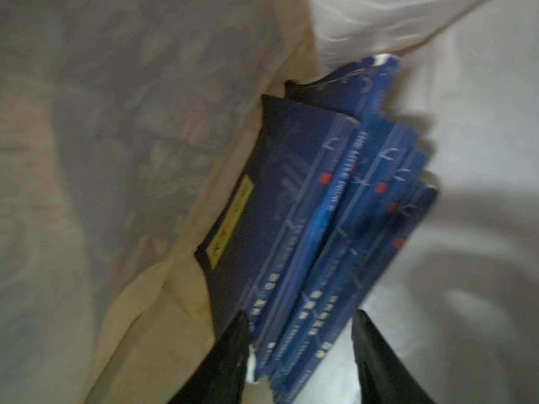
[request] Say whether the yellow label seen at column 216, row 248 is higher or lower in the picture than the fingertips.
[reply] Higher.
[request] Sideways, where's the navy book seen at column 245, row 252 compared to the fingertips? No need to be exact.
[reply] 0.05 meters left.
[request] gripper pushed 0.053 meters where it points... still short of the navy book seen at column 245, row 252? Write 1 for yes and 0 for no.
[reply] 1
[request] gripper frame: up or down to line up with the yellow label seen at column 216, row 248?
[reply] Down.
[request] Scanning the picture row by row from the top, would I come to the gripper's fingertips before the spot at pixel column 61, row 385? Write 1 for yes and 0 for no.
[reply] 1.
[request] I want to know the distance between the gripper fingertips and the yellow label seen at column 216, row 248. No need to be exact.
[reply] 0.15 meters.
